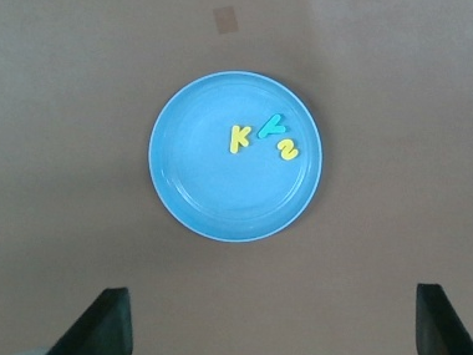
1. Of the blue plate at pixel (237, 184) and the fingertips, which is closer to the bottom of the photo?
the fingertips
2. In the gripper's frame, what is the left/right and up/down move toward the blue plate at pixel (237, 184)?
left 7.3 centimetres / down 5.9 centimetres
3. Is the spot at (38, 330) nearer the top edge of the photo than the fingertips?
no
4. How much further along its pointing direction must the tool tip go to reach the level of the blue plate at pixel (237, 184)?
approx. 40.5 centimetres
